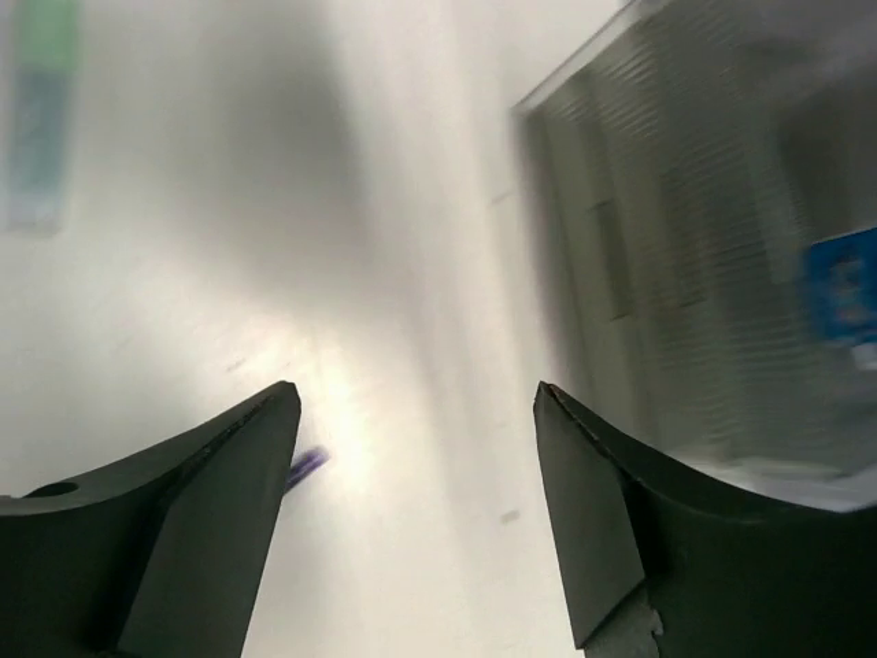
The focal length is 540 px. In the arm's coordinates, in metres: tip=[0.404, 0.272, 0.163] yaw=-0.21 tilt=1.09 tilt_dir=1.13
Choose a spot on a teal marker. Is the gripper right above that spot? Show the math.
Teal marker: pixel (44, 23)
Going straight down, the gripper lands at: (309, 406)
Offset right in the picture ≈ -0.137 m
Offset up in the picture ≈ 0.179 m
Picture right, in the arm's axes = (cos(yaw), sin(yaw)) = (cos(-0.21), sin(-0.21)) = (0.978, -0.208)
Picture up, in the arm's axes = (-sin(yaw), cos(yaw)) = (0.208, 0.978)
Move = offset right × picture right + offset up × picture up = -0.137 × (0.978, -0.208) + 0.179 × (0.208, 0.978) = (-0.097, 0.204) m
Goal = tip + move = (0.404, 0.272) + (-0.097, 0.204) = (0.307, 0.476) m
Length of the move = √((-0.097)² + 0.204²) = 0.226 m
Lined up (within 0.02 m)? 0.226 ≥ 0.02, so no
